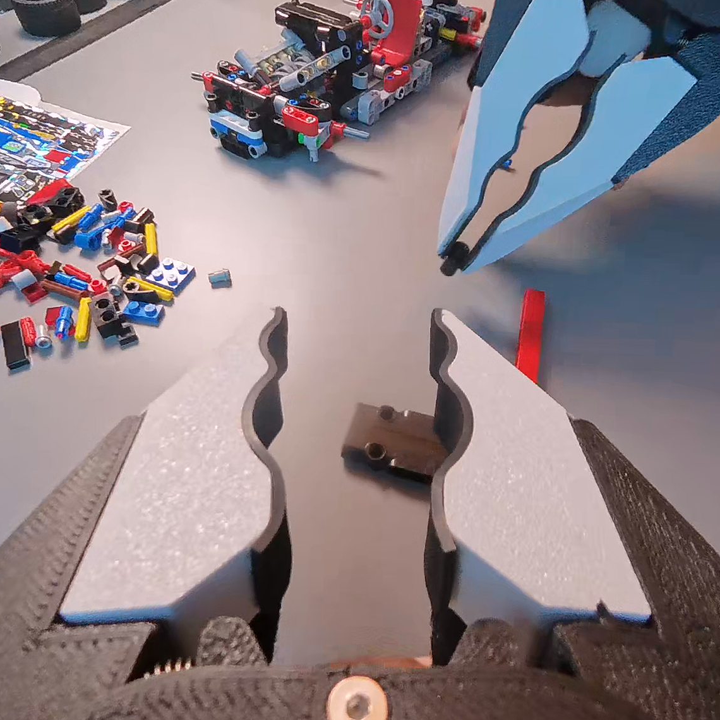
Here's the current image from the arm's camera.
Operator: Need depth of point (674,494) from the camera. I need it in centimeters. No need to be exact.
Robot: That's 18 cm.
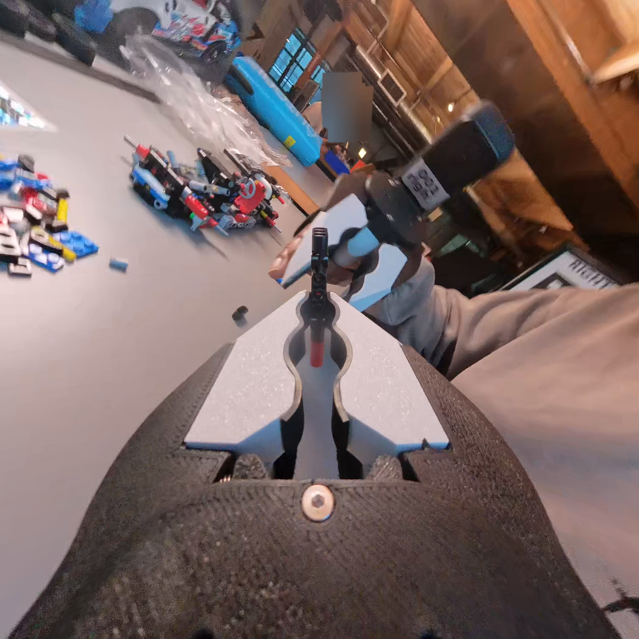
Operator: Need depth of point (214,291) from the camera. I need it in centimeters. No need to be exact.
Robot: That's 24 cm.
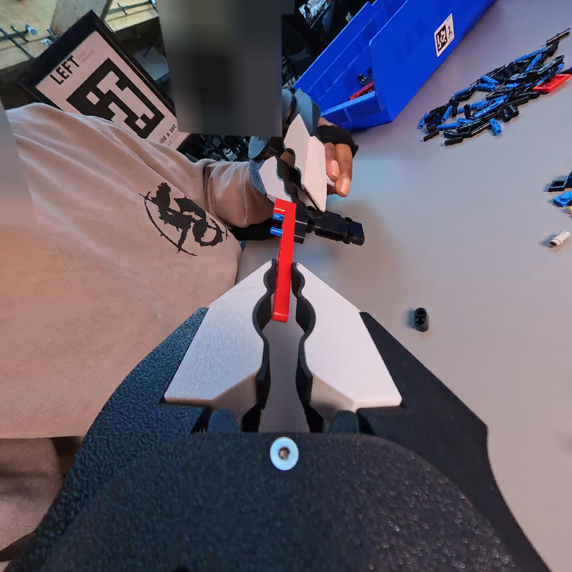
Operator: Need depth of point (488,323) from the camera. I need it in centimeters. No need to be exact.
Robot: That's 15 cm.
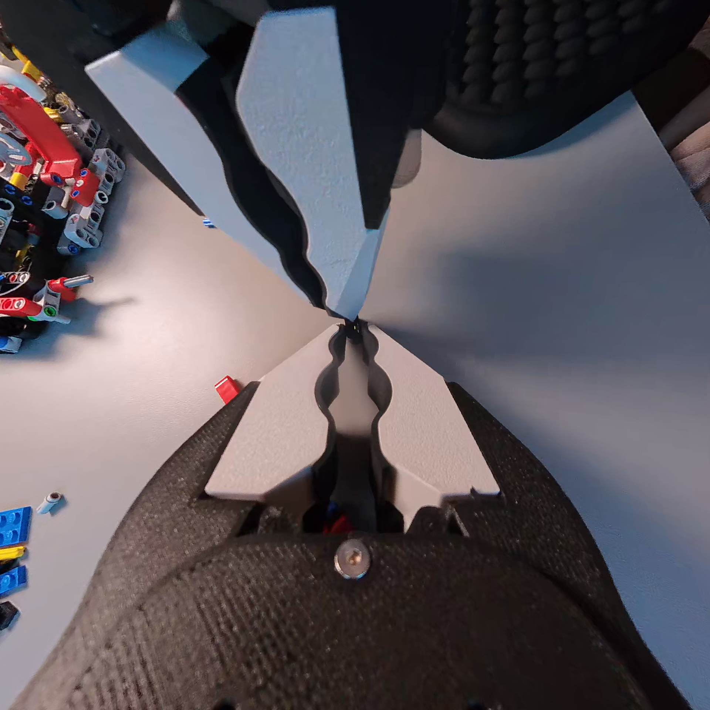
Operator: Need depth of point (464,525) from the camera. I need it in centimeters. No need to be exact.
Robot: That's 6 cm.
